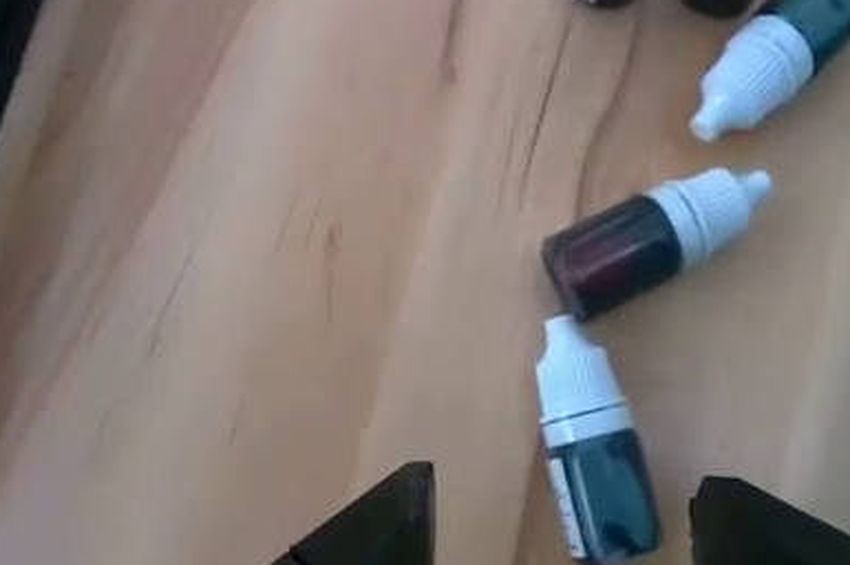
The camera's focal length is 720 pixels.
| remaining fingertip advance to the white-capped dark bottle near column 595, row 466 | 0.023 m |
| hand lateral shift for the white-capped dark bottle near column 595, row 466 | right by 0.006 m |
